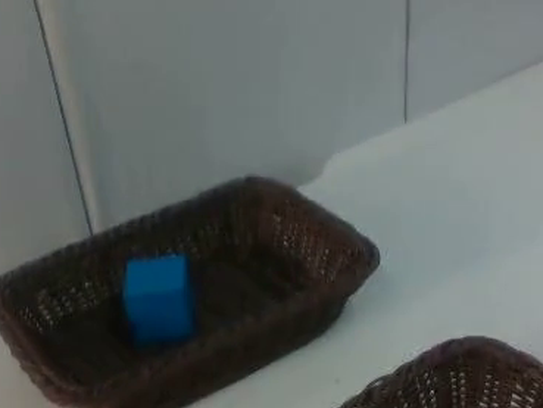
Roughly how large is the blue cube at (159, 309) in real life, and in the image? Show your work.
Real size ≈ 6.9 cm
Edge pixels: (153, 258), (163, 342)
Size in the image = sqrt((163 - 153)^2 + (342 - 258)^2) = 85 px
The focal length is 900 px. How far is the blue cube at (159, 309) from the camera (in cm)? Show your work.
Depth = focal length * real size / size in the image = 900 * 6.9 / 85 = 73.1 cm
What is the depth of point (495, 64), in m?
1.077
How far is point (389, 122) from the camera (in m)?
1.020
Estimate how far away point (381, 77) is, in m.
0.981
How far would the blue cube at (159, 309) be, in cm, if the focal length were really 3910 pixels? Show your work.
Depth = focal length * real size / size in the image = 3910 * 6.9 / 85 = 317.4 cm
